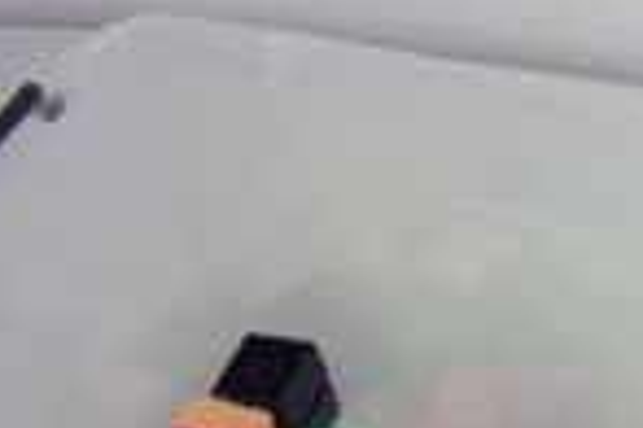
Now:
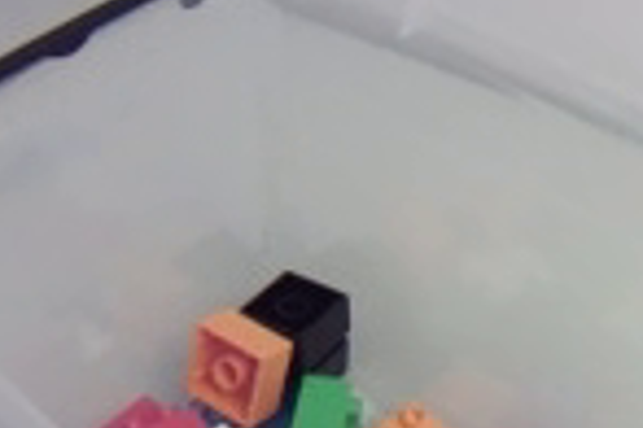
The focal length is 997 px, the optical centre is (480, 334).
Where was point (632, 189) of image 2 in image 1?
[561, 181]
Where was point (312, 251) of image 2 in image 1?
[265, 304]
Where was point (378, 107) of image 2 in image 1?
[278, 157]
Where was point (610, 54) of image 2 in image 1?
out of view
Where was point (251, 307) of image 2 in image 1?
[222, 386]
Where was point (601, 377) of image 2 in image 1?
[591, 368]
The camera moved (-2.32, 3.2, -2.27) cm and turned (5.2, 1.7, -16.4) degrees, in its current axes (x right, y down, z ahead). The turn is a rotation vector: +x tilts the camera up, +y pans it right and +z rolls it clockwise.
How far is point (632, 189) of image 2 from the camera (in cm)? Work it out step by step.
Same point in image 1: (561, 181)
Lens distortion: small
Corrected for the turn = (561, 181) rotated by (-5.2, -1.7, 16.4) degrees = (558, 296)
Disparity in y = 296 − 189 = 107 px
Pixels from centre = 296 − 334 = -38 px
Depth = (focal length × move down − pixels from centre × move ahead) ÷ disparity = (997 × 3.2 − (-38) × (-2.27)) ÷ 107 = (3190.4 − 86.26) ÷ 107 = 3104.14 ÷ 107 = 29.0 cm
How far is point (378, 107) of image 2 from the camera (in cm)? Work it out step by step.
Same point in image 1: (278, 157)
Lens distortion: small
Corrected for the turn = (278, 157) rotated by (-5.2, -1.7, 16.4) degrees = (296, 194)
Disparity in y = 194 − 107 = 87 px
Pixels from centre = 194 − 334 = -140 px
Depth = (focal length × move down − pixels from centre × move ahead) ÷ disparity = (997 × 3.2 − (-140) × (-2.27)) ÷ 87 = (3190.4 − 317.8) ÷ 87 = 2872.6 ÷ 87 = 33.0 cm
